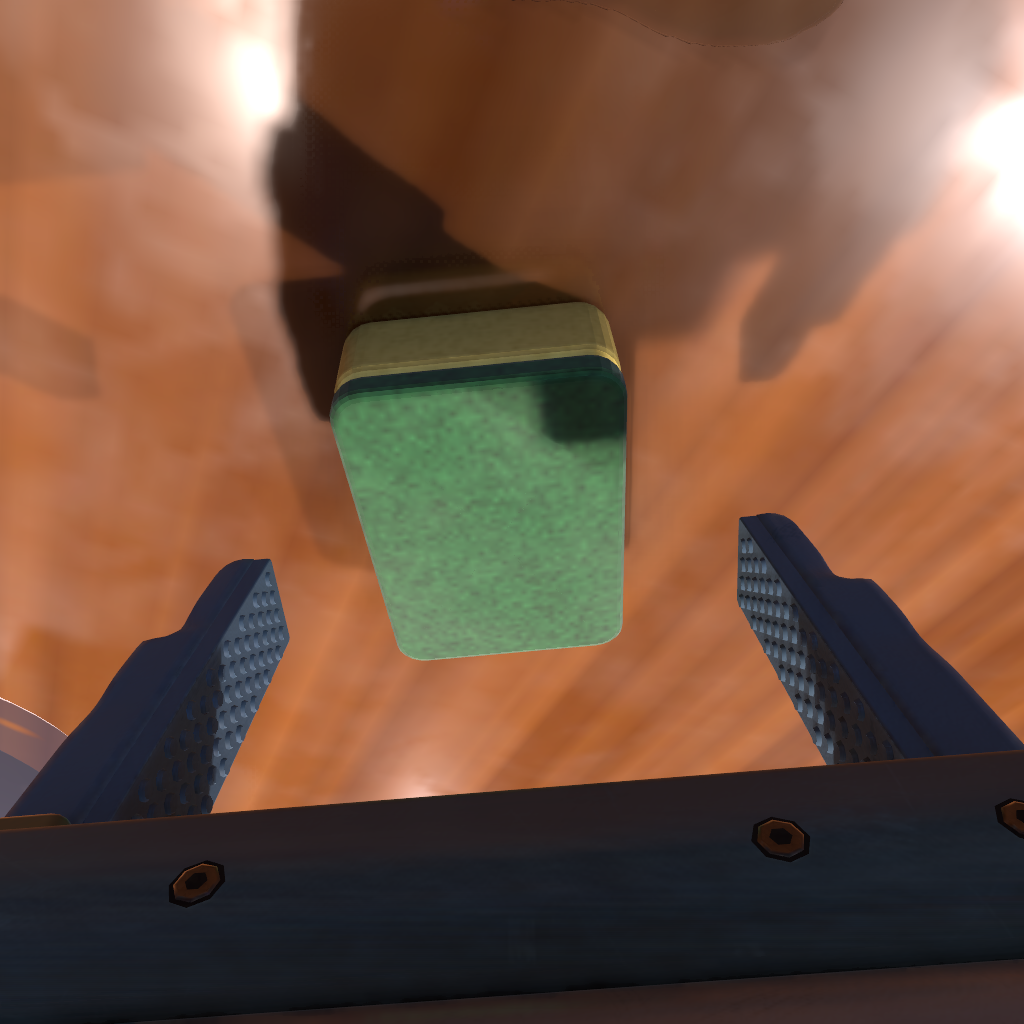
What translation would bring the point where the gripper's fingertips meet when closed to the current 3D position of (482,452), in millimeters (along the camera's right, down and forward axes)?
(-6, -27, 13)

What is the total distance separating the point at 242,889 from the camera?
67mm

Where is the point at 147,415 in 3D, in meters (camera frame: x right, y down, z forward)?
(-0.095, -0.025, 0.204)

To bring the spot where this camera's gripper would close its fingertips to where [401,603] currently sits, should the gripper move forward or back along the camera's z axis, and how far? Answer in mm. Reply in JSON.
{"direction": "forward", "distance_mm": 47}

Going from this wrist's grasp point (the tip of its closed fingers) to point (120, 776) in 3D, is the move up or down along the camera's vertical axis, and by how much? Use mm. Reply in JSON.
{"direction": "down", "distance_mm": 20}

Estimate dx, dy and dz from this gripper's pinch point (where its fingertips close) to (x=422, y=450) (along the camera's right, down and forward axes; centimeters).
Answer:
(-1.9, -2.8, 1.2)

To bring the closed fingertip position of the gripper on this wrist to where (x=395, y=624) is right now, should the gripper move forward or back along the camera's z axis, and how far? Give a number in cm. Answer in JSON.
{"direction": "forward", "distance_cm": 5.3}

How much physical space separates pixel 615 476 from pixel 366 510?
0.059 meters

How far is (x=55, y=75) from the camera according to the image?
0.490 feet

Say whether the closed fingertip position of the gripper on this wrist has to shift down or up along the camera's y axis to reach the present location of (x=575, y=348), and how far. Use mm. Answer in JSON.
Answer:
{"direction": "up", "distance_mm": 50}

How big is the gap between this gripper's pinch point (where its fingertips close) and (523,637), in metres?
0.064

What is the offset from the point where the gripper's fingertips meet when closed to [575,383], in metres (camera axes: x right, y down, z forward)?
(0.014, -0.041, 0.002)

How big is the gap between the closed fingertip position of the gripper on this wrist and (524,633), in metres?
0.062

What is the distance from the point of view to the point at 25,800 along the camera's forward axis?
99 millimetres

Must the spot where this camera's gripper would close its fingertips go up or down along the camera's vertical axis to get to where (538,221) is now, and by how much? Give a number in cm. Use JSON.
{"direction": "up", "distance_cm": 7.8}

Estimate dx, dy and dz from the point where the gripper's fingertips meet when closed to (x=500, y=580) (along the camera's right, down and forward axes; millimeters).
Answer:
(-2, 4, 43)

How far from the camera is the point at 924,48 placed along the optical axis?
0.153 meters

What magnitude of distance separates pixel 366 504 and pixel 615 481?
59 millimetres

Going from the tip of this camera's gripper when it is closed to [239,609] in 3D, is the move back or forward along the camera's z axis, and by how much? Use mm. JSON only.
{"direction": "back", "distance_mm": 22}

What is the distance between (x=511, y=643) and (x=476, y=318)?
93 mm
